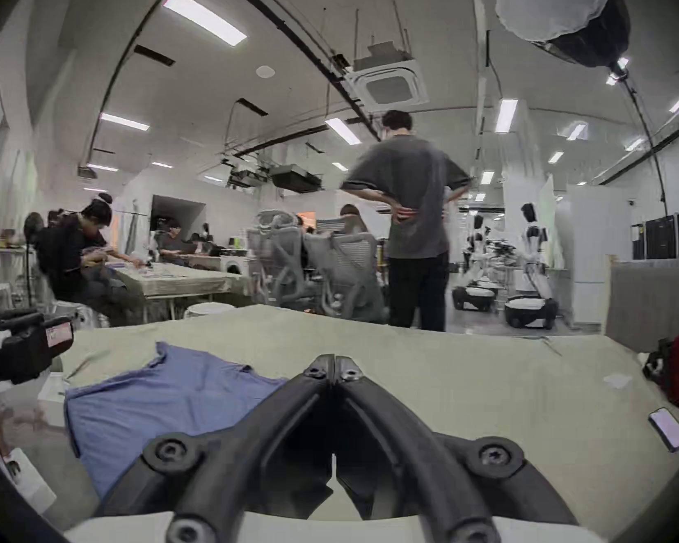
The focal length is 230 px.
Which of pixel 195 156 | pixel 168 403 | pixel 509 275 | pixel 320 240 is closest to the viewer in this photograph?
pixel 168 403

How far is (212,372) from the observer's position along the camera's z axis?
0.545 m

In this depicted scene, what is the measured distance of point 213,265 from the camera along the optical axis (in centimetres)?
294.8

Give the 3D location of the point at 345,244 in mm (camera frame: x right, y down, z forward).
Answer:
(34, -147, 1272)

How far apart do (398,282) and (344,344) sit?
43.5 centimetres

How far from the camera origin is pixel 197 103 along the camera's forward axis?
4417mm

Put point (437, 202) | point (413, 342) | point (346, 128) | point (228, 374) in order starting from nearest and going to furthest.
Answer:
point (228, 374) → point (413, 342) → point (437, 202) → point (346, 128)

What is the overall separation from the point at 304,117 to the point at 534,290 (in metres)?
6.823

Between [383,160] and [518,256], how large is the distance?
235.2 centimetres

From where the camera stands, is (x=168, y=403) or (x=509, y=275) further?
(x=509, y=275)

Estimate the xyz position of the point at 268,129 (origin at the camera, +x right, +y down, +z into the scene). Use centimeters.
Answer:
(-231.6, -453.9, 636.2)

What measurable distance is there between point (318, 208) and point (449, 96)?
16.359 ft

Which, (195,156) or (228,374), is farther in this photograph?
(195,156)

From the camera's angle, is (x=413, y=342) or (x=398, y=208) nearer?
(x=413, y=342)

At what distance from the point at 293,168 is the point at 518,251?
6.139 meters

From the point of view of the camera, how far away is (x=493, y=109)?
418.9 centimetres

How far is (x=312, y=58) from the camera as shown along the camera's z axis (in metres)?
2.343

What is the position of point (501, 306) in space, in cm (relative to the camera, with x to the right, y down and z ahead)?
(249.4, 58.9, 303.5)

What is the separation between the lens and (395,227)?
44.36 inches

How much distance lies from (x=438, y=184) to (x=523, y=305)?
224.6cm

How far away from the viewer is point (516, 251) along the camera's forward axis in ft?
7.499

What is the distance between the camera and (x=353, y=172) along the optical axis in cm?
106.0

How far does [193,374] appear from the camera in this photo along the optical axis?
51.0cm
